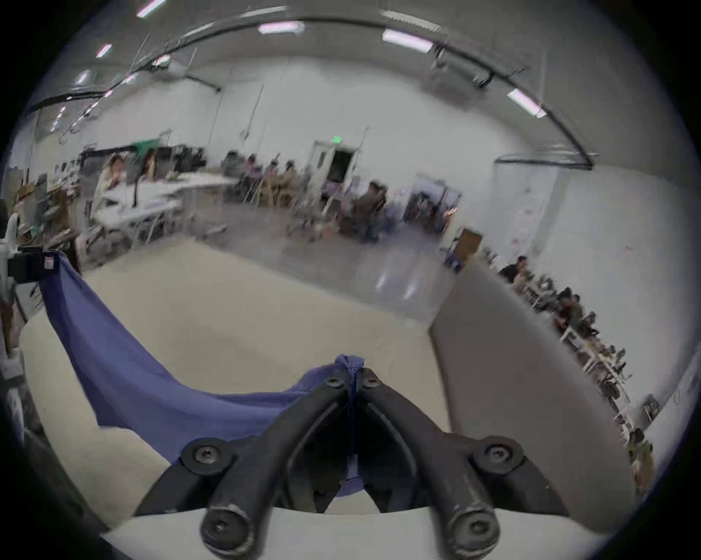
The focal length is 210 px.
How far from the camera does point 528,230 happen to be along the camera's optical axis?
528.6cm

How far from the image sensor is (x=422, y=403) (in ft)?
2.352

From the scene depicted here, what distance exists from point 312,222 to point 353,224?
3.705ft

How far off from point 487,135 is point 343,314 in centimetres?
795.7

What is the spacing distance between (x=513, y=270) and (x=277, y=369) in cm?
392.5

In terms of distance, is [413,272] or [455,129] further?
[455,129]

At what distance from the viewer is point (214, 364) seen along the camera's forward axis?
1.935 ft

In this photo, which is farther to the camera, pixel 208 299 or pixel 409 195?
pixel 409 195

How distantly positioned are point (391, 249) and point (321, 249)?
6.525 ft

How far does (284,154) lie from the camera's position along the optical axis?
234.46 inches

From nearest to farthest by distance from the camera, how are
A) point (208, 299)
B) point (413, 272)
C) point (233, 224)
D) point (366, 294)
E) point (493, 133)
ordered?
point (208, 299) → point (366, 294) → point (233, 224) → point (413, 272) → point (493, 133)

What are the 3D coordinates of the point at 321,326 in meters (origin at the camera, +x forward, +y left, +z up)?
(0.974, 0.139, -0.222)

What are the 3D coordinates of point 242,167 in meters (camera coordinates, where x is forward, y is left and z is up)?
(3.849, 2.448, 2.572)

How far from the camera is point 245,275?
1132mm

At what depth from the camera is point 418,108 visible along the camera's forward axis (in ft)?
16.094

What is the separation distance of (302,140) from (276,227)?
422.3cm

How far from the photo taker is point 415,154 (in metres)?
5.667

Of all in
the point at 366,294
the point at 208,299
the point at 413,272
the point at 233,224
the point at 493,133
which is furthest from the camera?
the point at 493,133

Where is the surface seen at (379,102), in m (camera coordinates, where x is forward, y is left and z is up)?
(4.964, -0.938, 5.677)

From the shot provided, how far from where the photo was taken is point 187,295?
0.807m

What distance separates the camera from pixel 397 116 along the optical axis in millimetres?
5142

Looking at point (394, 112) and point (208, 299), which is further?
point (394, 112)

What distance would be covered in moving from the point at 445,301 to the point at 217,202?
16.823 feet
